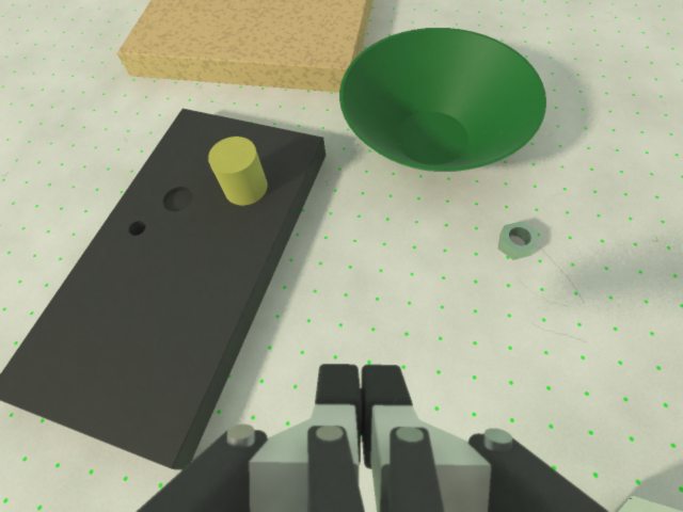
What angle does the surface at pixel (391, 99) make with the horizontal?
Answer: 46°
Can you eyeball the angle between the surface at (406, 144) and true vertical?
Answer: 89°
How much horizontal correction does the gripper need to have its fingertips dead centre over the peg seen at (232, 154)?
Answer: 0.13 metres
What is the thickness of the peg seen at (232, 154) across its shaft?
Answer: 0.02 metres
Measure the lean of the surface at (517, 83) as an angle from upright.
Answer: 39°
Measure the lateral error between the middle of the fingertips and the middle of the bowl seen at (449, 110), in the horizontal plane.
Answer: 0.17 metres
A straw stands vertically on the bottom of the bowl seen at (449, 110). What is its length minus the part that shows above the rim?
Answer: 0.03 metres
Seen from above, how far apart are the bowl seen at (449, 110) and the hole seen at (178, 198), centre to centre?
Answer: 0.15 metres
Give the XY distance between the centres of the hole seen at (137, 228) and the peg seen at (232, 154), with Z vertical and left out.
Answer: 0.06 metres
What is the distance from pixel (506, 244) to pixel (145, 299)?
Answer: 0.17 metres
